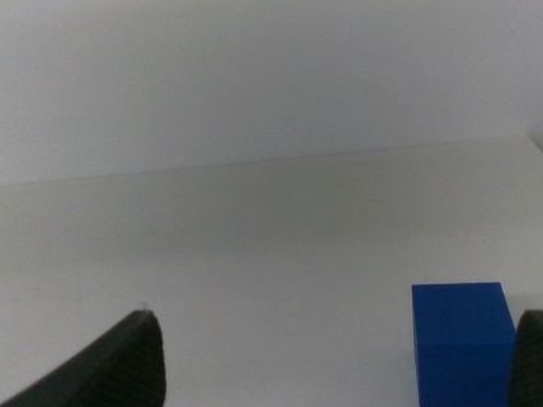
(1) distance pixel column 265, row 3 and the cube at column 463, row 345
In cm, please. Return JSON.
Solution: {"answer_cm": 42.3}
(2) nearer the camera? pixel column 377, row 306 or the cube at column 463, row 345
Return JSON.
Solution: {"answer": "cube at column 463, row 345"}
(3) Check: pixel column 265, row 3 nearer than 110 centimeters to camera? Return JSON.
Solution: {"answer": true}
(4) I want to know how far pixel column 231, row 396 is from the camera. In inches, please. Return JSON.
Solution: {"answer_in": 13.7}
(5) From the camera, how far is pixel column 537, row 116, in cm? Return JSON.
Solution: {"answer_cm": 62.2}
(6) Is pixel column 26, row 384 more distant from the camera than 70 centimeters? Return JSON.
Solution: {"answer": false}
